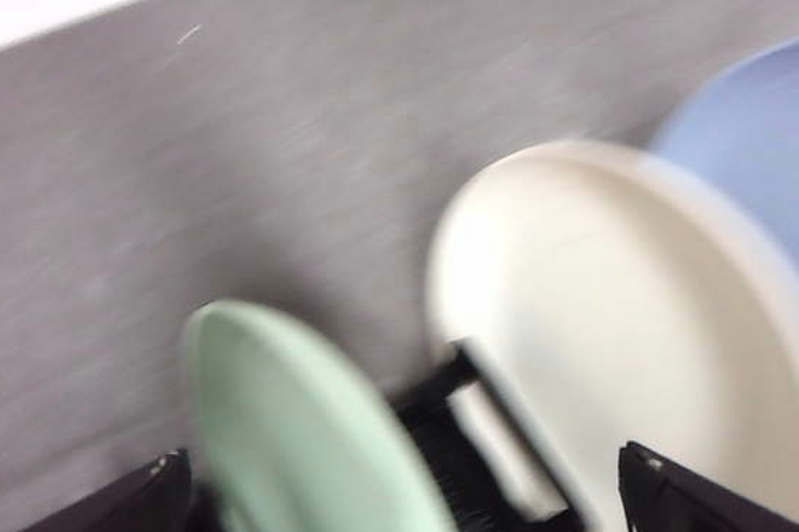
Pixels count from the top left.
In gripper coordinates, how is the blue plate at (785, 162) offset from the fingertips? Right 7.6 in / up 1.5 in / forward 9.1 in
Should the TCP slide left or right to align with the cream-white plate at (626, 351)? Right
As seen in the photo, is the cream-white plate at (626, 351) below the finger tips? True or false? False
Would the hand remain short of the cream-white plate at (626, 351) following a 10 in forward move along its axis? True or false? False
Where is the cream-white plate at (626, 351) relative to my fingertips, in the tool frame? Right 3.8 in / down 1.4 in / forward 5.9 in
